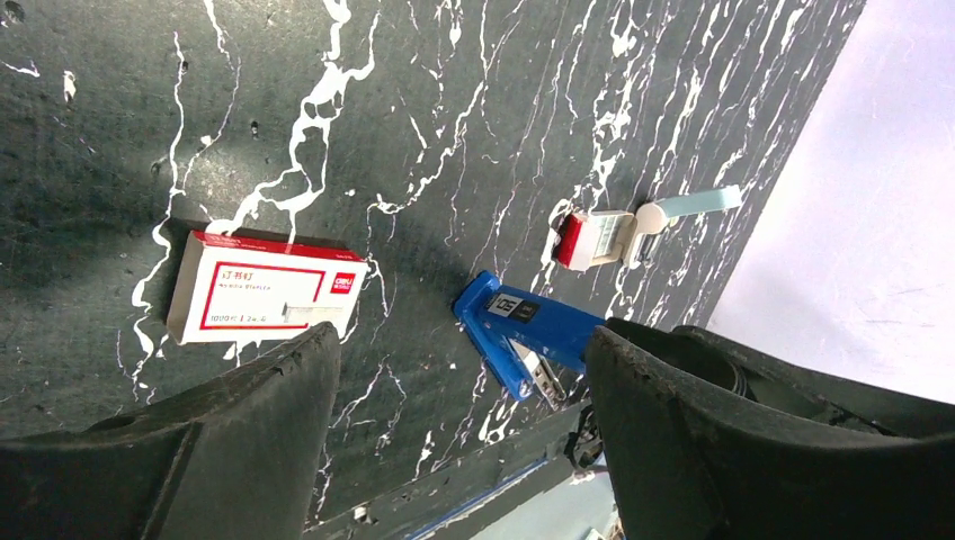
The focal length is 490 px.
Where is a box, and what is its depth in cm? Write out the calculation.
Location: (260, 287)
Endpoints: (175, 285), (353, 308)
Span in the image = sqrt((353 - 175)**2 + (308 - 285)**2) = 179 px
Physical span ~ 6.9 cm
Distance = focal length * physical span / span in the image = 490 * 6.9 / 179 = 18.9 cm
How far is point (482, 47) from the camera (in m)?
0.222
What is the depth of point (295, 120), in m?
0.178
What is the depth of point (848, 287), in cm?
66.8
